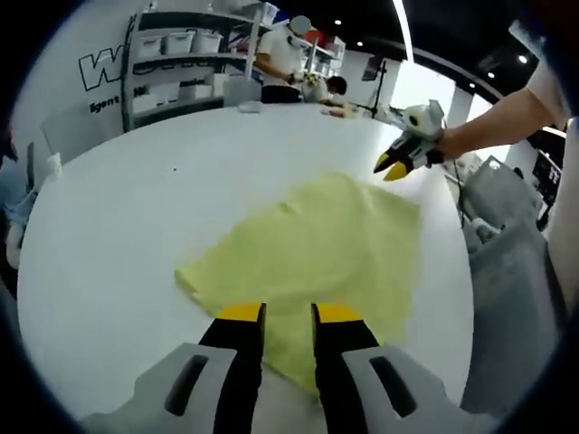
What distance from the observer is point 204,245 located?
0.20 metres

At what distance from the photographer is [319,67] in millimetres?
3106

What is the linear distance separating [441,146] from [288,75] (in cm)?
126.6

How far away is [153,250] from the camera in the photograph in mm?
183

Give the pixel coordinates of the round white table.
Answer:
(118,208)

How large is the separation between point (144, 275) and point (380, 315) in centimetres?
25.6

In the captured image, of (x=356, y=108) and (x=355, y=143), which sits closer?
(x=355, y=143)

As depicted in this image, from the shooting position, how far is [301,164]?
413 millimetres

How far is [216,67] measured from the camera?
78.68 inches

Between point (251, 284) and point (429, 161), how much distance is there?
1.314 ft

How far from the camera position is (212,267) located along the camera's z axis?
0.604ft

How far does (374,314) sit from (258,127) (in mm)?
644

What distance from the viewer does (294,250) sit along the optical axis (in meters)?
0.22

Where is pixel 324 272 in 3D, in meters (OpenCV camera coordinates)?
(0.034, 0.061, 0.203)

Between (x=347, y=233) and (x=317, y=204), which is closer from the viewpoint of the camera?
(x=347, y=233)

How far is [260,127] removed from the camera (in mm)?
621

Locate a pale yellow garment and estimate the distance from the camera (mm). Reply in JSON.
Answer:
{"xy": [317, 240], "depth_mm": 239}

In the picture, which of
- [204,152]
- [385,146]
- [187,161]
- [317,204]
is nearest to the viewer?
[317,204]

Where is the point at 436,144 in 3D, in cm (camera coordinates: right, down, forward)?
(28.5, -14.5, 28.3)
